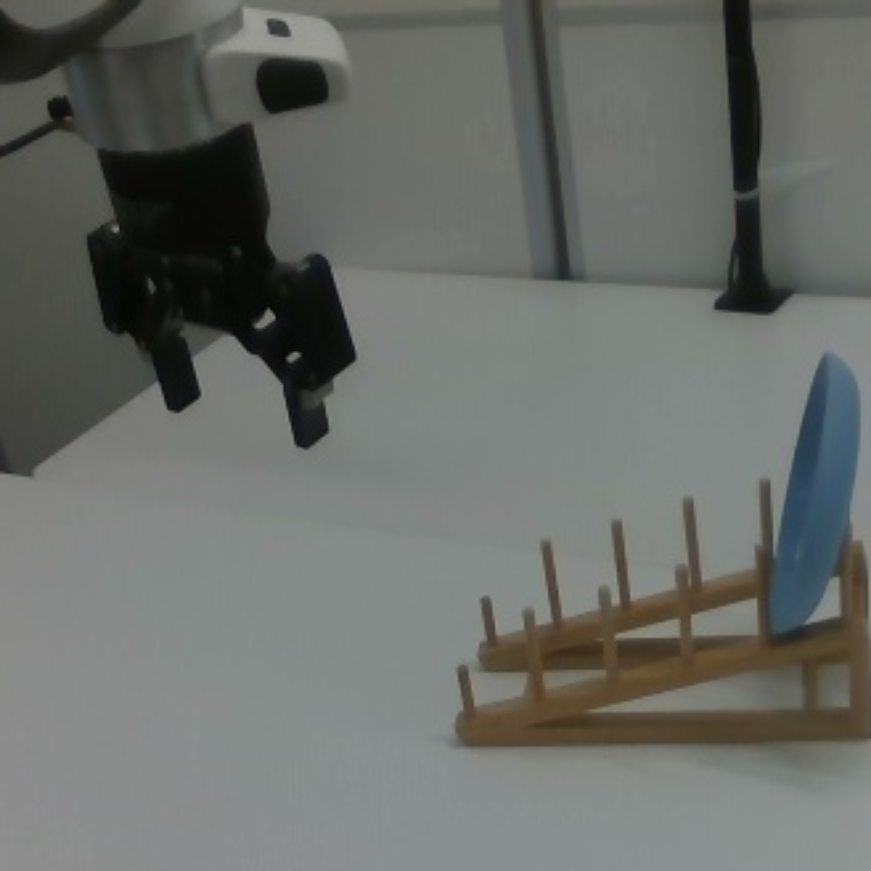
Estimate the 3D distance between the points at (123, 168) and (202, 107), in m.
0.054
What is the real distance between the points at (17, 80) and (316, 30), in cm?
16.1
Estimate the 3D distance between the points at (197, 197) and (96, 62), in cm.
7.5
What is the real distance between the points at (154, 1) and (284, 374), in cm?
18.9
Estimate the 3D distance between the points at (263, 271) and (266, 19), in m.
0.116
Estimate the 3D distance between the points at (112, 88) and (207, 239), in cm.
8.2
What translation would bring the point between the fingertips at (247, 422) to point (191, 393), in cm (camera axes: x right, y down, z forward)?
-3.4, -1.9, 2.0
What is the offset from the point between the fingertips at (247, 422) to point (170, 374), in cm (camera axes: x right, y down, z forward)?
-4.2, -2.6, 0.2
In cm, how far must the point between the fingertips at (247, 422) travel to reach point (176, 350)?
5.5
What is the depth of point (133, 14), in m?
0.692
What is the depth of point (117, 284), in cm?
84.5
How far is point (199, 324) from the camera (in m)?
0.828
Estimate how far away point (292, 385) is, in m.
0.814
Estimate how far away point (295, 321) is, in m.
0.785
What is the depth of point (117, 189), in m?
0.762
